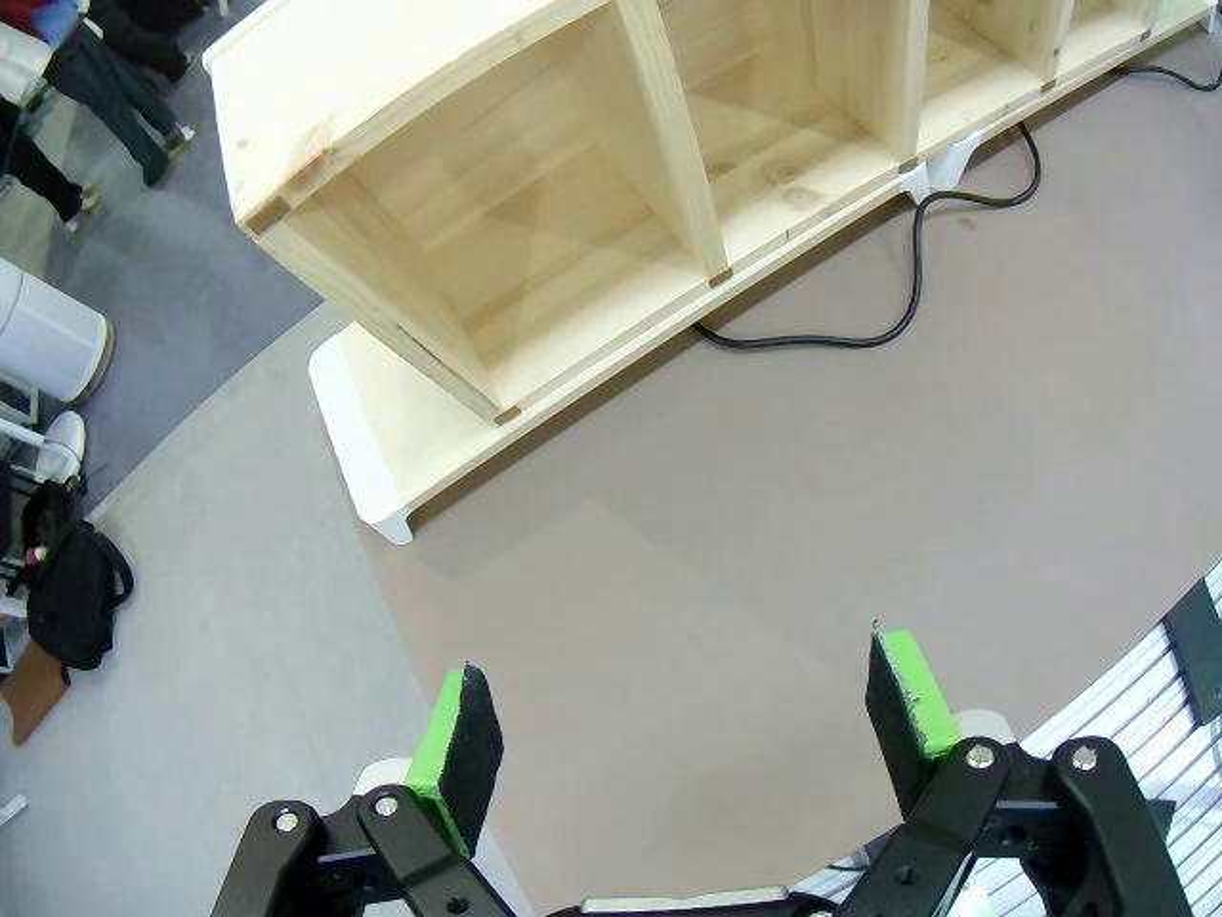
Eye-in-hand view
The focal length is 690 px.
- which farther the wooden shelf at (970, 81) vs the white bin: The white bin.
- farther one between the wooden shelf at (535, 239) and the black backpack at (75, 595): The black backpack.
